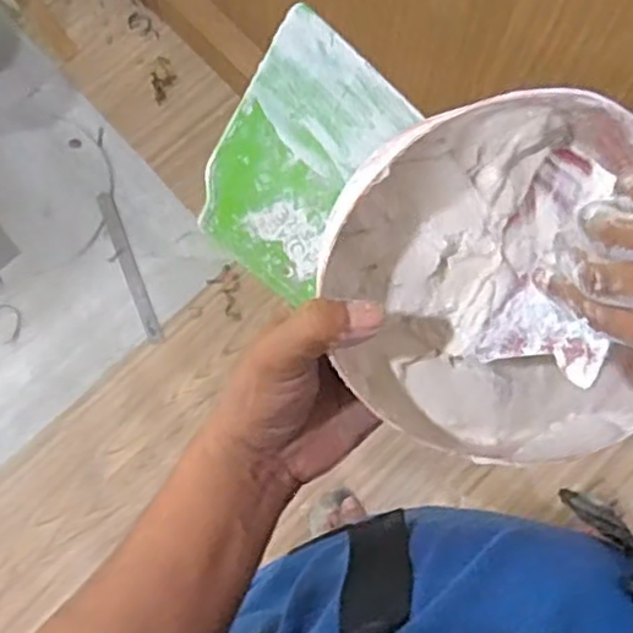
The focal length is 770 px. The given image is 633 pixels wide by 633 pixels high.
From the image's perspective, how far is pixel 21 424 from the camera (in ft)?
4.540

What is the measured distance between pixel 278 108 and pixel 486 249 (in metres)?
0.139

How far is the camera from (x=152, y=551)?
0.389 metres

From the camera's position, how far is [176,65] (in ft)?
4.896

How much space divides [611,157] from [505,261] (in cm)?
9.1

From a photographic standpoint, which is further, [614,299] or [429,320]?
[429,320]

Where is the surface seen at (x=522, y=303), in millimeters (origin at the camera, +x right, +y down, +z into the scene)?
(106, -7, 402)

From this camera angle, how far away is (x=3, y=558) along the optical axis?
135.1 cm

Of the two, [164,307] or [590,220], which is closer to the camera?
[590,220]

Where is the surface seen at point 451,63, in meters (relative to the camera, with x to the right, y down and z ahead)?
(0.173, -0.326, 0.978)

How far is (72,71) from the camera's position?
156.1 cm

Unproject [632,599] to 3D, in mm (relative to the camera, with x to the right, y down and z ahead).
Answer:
(139, 125, 357)

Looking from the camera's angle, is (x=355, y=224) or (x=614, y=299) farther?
(x=355, y=224)

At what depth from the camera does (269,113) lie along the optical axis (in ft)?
1.335

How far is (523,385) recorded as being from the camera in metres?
0.453

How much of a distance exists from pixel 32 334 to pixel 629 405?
1.195m

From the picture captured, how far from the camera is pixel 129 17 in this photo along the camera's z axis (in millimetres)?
1550

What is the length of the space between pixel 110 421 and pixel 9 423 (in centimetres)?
19.0

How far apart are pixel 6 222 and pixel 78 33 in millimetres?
443

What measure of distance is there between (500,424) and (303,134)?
0.198 metres

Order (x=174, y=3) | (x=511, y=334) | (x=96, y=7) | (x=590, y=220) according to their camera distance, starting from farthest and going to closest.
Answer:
(x=96, y=7)
(x=174, y=3)
(x=511, y=334)
(x=590, y=220)

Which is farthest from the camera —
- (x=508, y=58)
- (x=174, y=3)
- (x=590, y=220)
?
(x=174, y=3)

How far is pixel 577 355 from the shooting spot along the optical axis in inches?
14.54
